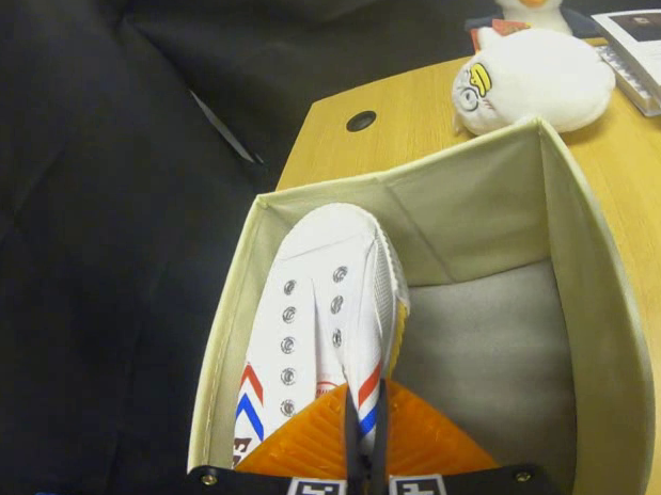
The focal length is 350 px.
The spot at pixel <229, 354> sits 7.1 inches from the camera.
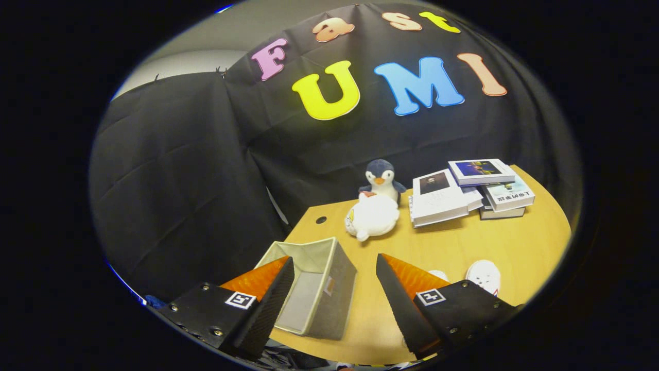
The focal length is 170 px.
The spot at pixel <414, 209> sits 17.9 inches from the camera.
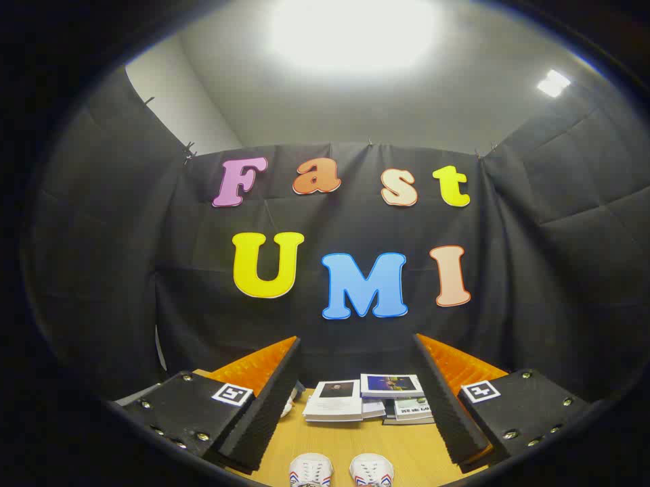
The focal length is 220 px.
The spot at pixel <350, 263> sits 36.2 inches from the camera.
